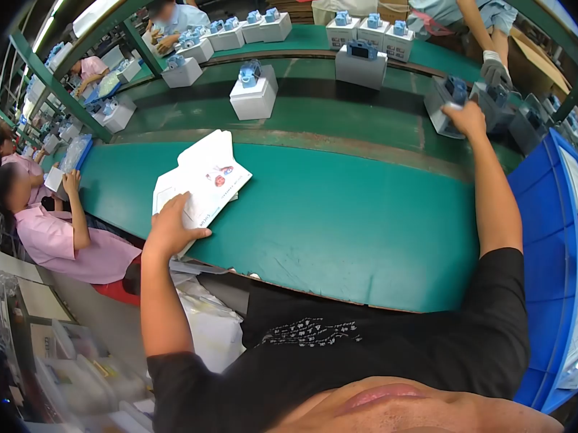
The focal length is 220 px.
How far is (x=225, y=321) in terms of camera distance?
0.809 metres

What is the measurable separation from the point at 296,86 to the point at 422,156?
0.430 m

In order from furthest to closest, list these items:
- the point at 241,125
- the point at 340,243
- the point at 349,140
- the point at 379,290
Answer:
1. the point at 241,125
2. the point at 349,140
3. the point at 340,243
4. the point at 379,290

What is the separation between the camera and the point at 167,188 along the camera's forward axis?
1.675 feet

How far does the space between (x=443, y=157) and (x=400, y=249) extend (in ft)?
0.895

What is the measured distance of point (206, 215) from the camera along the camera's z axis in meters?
0.454

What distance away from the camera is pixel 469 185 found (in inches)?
15.55

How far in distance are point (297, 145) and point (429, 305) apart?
1.466 feet

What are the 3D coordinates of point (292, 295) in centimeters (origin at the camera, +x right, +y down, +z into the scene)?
(0.8, 20.1, 54.2)

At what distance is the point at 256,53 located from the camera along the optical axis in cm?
72.4

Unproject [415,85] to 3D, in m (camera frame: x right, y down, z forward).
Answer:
(0.398, -0.420, 0.531)

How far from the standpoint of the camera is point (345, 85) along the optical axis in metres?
0.576

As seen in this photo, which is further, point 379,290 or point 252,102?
point 252,102

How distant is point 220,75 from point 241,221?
0.709 m

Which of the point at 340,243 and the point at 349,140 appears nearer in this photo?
the point at 340,243

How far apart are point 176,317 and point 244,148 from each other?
0.404 meters

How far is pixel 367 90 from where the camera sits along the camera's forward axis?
1.815ft

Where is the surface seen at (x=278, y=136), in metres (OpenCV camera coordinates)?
(-0.027, -0.197, 0.520)

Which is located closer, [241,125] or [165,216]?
[165,216]

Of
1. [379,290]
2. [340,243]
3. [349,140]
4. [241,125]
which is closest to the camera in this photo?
[379,290]

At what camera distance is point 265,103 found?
0.520 m

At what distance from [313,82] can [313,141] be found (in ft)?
0.880

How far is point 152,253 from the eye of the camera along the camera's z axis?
1.072ft
